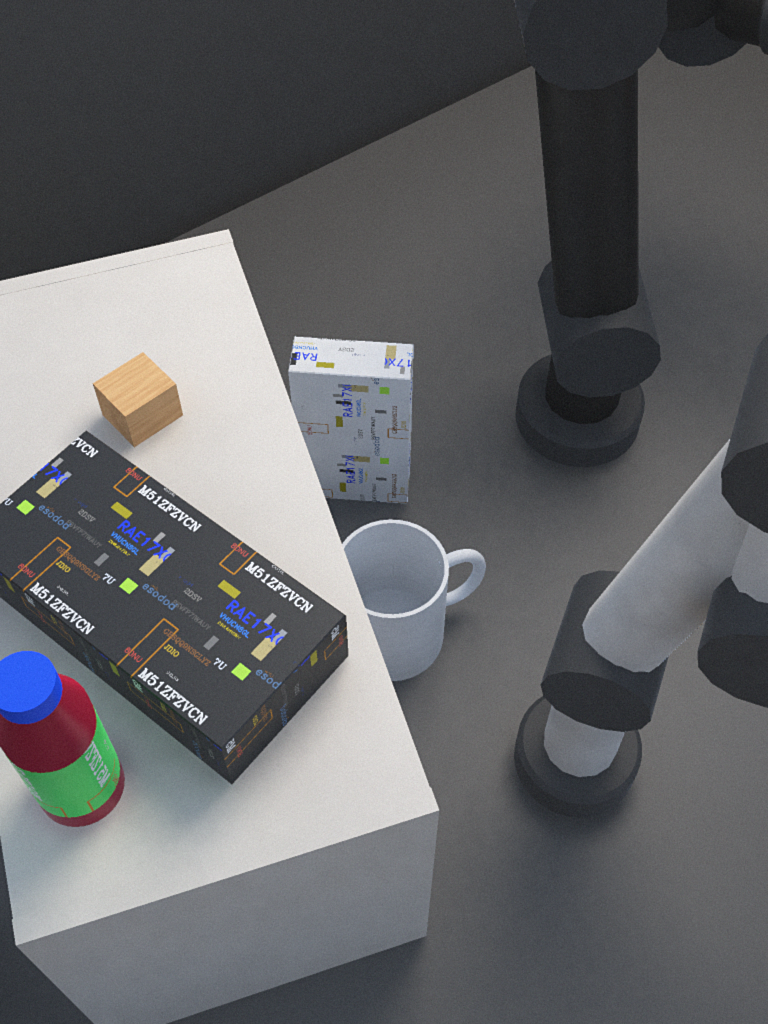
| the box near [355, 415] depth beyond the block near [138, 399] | 20.1 centimetres |
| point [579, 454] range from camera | 105.1 centimetres |
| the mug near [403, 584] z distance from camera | 98.9 centimetres |
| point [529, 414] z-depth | 105.9 centimetres |
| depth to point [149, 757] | 65.5 centimetres |
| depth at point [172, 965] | 71.3 centimetres |
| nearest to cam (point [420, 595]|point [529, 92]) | point [420, 595] |
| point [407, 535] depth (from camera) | 92.6 centimetres |
